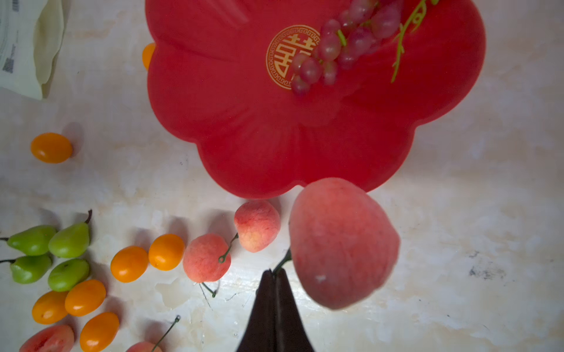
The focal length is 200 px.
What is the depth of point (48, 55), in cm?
23.8
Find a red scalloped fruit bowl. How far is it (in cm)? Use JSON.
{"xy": [275, 141], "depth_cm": 18.8}
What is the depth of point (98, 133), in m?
0.235
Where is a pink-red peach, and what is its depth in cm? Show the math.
Pixel: (204, 269)
Endpoints: (183, 265), (223, 254)
Span in pixels = sqrt((223 - 183)^2 + (265 - 254)^2) = 41 px
Actual span ≈ 3.5 cm
Depth = focal length * actual span / span in pixels = 200 * 3.5 / 41 = 17.1 cm
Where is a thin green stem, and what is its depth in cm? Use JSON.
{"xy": [177, 319], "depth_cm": 21.4}
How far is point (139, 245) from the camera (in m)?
0.225
